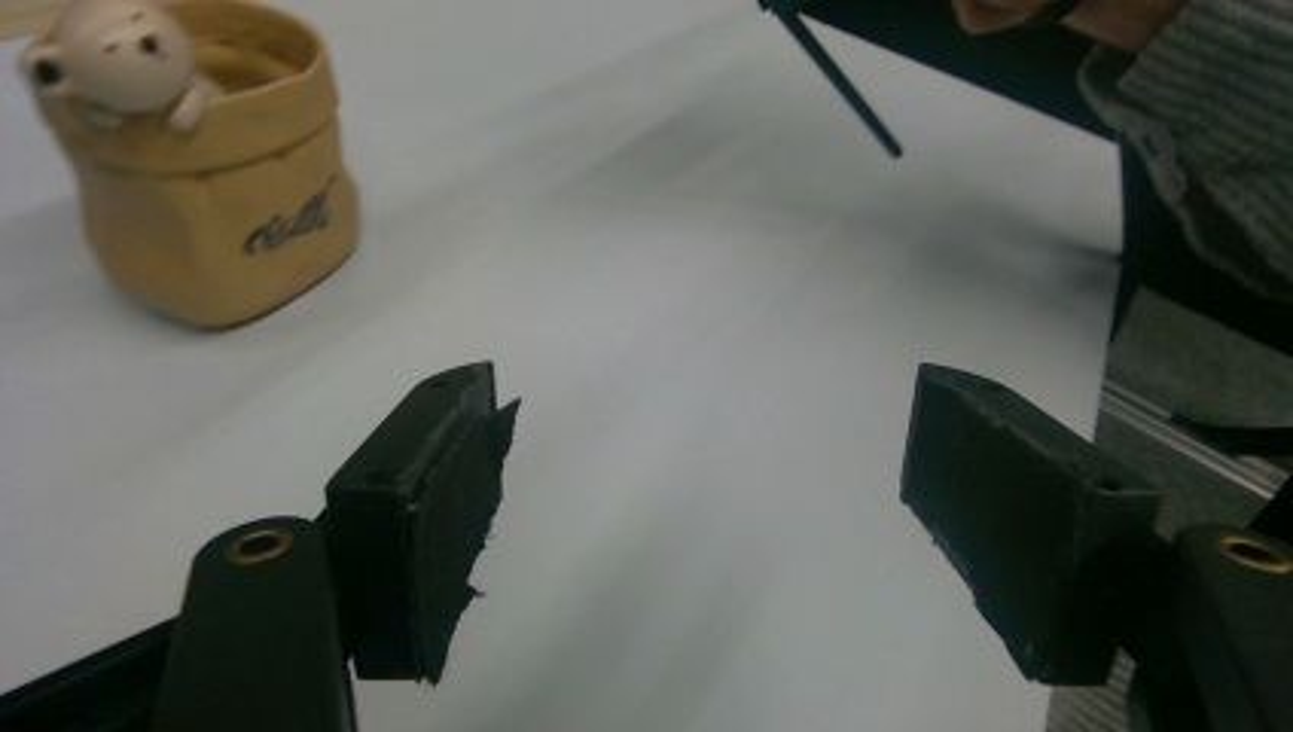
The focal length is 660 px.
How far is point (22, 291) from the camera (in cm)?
22.0
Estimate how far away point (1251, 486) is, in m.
1.051
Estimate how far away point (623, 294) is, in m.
0.274
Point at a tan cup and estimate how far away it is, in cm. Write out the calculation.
Position in the image: (218, 205)
Opposite edges: (84, 209), (333, 118)
Size in pixels = √((333 - 84)² + (209 - 118)²) = 265 px
Physical size ≈ 7.8 cm
Depth = focal length × physical size / size in pixels = 660 × 7.8 / 265 = 19.4 cm
